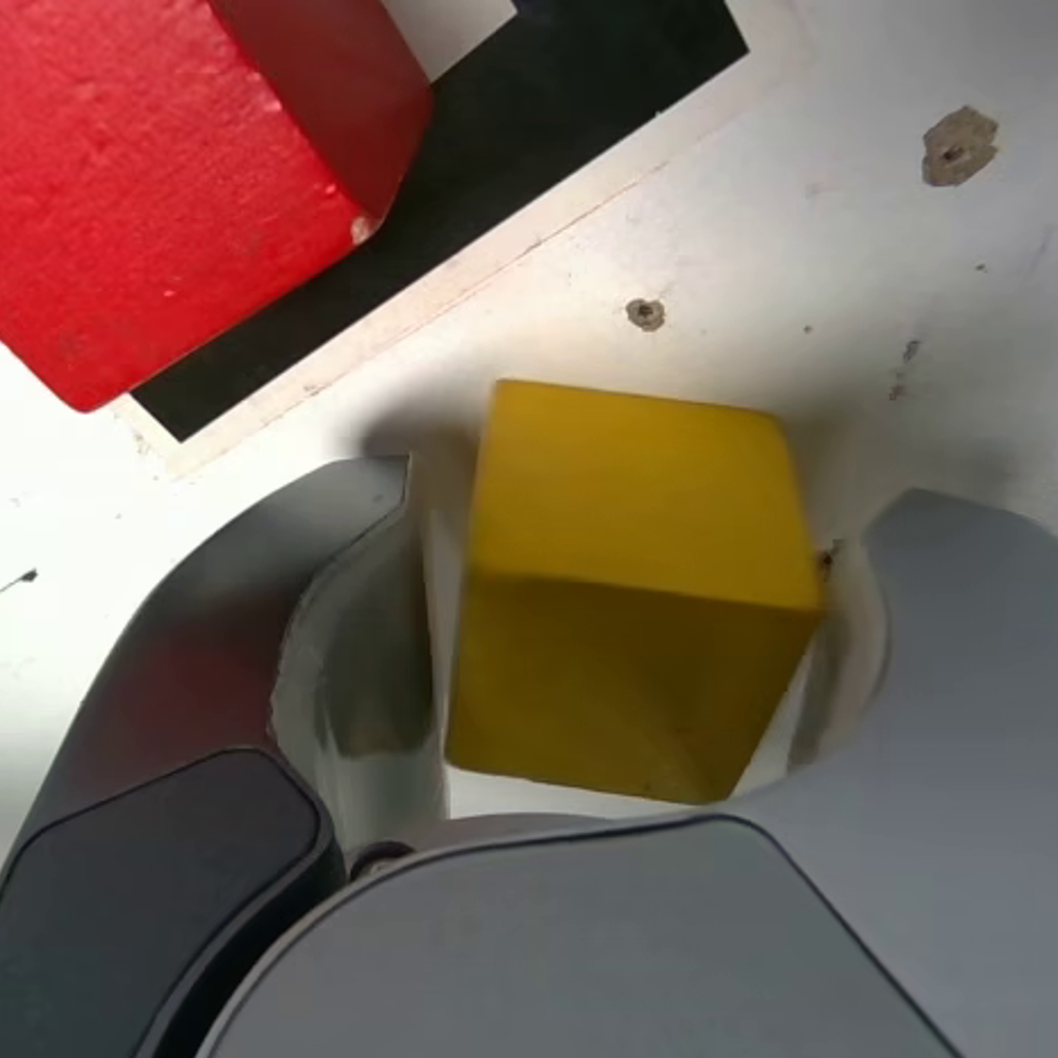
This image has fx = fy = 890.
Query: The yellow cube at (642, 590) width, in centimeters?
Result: Looks like 3.8 centimeters.
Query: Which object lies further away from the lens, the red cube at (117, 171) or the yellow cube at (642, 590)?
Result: I think the yellow cube.
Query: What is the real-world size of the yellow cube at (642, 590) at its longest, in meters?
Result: I'd guess 0.053 meters.
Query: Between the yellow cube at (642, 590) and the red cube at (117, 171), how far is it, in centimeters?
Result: Estimated: 6.6 centimeters.
